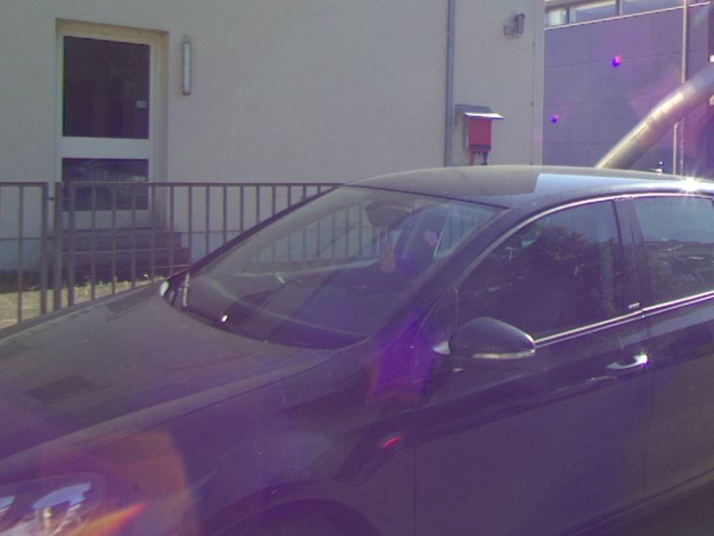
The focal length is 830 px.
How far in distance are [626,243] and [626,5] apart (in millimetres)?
25171

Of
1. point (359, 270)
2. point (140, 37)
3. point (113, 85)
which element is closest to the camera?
point (359, 270)

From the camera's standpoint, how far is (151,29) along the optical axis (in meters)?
11.1

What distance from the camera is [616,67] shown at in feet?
80.5

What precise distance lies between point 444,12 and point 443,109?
4.96ft

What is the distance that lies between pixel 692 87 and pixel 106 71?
1457 cm

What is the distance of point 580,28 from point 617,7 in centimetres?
152

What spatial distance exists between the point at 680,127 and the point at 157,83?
1667 centimetres

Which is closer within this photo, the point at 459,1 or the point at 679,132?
the point at 459,1

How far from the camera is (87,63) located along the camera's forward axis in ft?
47.4

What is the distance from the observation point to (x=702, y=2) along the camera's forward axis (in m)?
21.7

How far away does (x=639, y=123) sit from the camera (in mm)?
22105

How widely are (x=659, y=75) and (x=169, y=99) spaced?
16.9 metres

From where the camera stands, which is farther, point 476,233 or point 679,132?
point 679,132

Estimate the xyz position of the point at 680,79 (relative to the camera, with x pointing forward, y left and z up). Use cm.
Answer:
(2262, -937, 520)

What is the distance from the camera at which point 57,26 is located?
1050 cm

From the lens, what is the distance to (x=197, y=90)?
36.8 feet

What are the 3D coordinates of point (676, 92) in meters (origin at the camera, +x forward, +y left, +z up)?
(20.97, -8.58, 4.48)

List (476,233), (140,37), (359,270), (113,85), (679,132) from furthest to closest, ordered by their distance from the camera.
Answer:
(679,132) → (113,85) → (140,37) → (359,270) → (476,233)

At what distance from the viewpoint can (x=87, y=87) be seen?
14484mm

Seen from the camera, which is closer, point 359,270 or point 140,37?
point 359,270

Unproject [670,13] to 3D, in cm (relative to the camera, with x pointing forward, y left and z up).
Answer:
(2270, -915, 711)

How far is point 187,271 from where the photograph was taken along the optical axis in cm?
364
